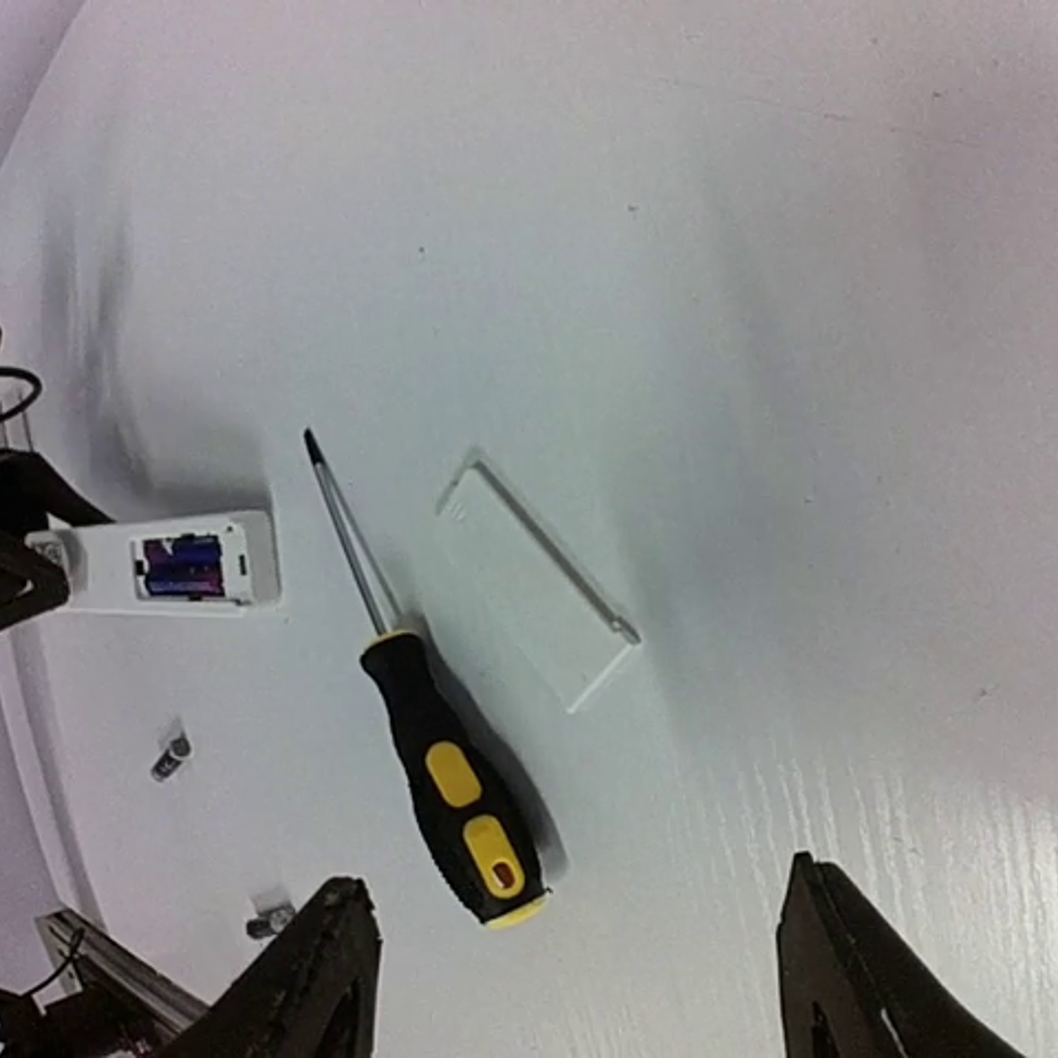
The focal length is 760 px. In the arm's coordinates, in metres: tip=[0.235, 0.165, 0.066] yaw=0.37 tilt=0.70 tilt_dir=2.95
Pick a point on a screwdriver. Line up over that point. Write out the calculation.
Screwdriver: pixel (474, 832)
Spot straight below the gripper: (775, 744)
Gap right in the image ~ -0.067 m
Gap up in the image ~ -0.032 m
Image right, in the arm's axes = (cos(yaw), sin(yaw)) = (cos(0.37), sin(0.37)) = (0.932, 0.362)
Image up, in the arm's axes = (-sin(yaw), cos(yaw)) = (-0.362, 0.932)
Move = gap right * image right + gap up * image up = -0.067 * (0.932, 0.362) + (-0.032) * (-0.362, 0.932) = (-0.051, -0.054) m
Goal = tip + move = (0.235, 0.165) + (-0.051, -0.054) = (0.184, 0.111) m
Distance to move = sqrt((-0.051)**2 + (-0.054)**2) = 0.074 m
Lined up before moving (within 0.02 m)? 0.074 >= 0.02, so no
